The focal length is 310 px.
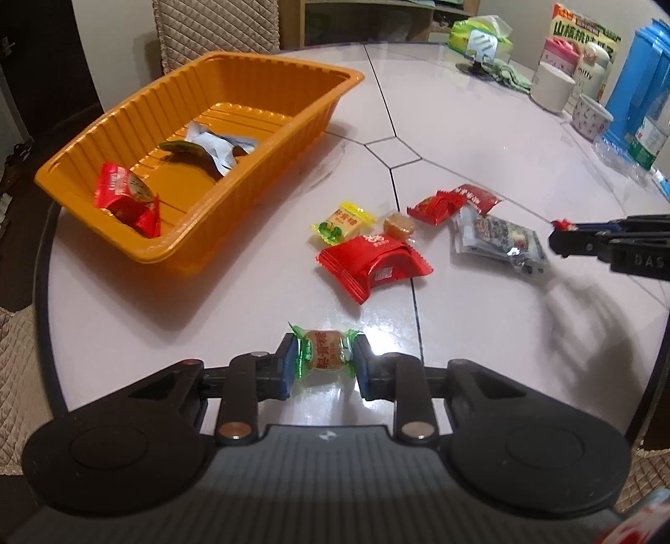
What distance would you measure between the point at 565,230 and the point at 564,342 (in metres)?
0.091

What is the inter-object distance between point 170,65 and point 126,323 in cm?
102.2

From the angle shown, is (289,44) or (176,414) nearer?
(176,414)

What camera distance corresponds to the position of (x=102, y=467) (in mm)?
39

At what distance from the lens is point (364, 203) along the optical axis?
26.1 cm

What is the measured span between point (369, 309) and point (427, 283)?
0.164ft

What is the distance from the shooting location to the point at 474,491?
0.040 metres

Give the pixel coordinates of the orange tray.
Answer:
(176, 251)

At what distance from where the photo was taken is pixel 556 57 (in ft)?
1.378

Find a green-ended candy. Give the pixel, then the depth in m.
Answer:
(323, 350), 0.147 m

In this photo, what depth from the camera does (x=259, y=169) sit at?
0.712 feet

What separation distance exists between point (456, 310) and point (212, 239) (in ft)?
0.601

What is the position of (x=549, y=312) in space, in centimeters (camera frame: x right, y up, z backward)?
(18.4, -4.0, -20.8)

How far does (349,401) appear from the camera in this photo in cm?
17.2

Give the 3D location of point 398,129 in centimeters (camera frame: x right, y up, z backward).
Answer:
(8.3, 15.7, -33.5)

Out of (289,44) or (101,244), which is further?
(289,44)

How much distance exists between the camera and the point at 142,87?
1.000 meters

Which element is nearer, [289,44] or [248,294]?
[248,294]

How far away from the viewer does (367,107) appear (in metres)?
0.363
